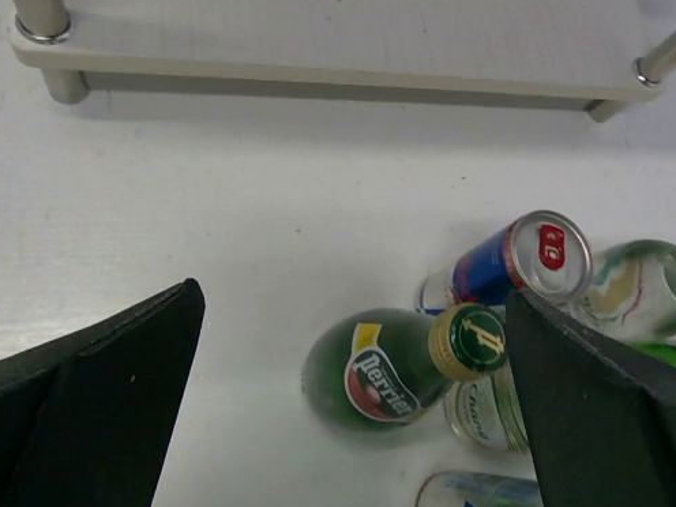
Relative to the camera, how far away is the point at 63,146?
1.194 ft

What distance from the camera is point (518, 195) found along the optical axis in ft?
1.47

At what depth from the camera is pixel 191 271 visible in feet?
1.18

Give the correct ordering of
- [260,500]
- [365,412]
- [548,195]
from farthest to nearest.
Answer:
[548,195] > [260,500] > [365,412]

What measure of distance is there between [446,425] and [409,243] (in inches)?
5.29

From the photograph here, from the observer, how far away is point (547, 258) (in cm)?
27.4

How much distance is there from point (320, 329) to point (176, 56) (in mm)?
199

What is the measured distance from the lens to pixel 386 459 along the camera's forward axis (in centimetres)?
35.4

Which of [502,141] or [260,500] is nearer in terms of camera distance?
[260,500]

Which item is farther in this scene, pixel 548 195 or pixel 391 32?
pixel 548 195

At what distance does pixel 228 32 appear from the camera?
1.139 ft

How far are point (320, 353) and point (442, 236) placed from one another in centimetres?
16.4

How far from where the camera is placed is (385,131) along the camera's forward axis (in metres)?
0.43

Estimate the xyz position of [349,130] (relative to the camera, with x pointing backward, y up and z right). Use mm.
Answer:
(-424, 99, 10)

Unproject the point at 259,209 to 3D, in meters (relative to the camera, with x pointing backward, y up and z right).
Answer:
(-0.385, 0.032, -0.055)

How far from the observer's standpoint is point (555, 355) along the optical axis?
0.11m

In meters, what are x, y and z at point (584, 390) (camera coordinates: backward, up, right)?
(-0.091, -0.024, 0.043)

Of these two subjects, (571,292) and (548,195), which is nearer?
(571,292)

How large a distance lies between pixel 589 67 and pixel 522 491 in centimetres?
33.8

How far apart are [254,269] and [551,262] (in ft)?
0.64

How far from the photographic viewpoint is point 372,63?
0.37 meters

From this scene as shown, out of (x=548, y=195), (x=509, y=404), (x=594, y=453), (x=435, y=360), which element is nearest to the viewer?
(x=594, y=453)

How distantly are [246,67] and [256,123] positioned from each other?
6.3cm
